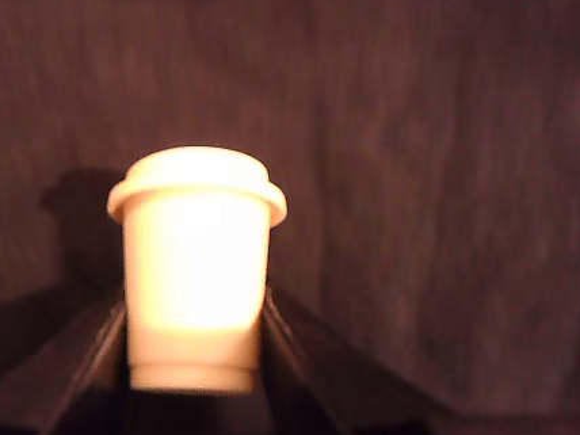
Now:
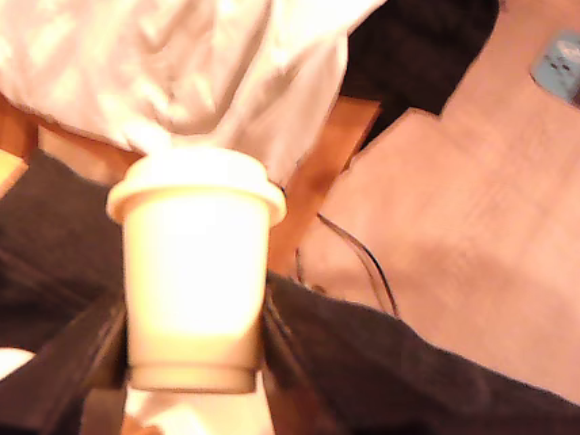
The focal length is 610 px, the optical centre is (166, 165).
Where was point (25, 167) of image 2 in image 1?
out of view
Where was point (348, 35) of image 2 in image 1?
out of view
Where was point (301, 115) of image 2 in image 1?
out of view
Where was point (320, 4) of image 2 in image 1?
out of view
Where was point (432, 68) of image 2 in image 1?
out of view
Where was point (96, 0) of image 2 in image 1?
out of view
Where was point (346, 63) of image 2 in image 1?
out of view
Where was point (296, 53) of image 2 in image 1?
out of view
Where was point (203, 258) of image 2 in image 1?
moved
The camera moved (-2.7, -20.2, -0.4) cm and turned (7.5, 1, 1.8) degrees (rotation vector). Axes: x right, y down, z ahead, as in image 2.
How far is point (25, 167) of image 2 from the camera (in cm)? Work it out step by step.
Same point in image 1: out of view, so can't triangulate
Depth by eye ≈ 34.0 cm
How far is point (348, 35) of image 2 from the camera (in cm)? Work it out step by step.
Same point in image 1: out of view, so can't triangulate
Depth by eye ≈ 36.9 cm
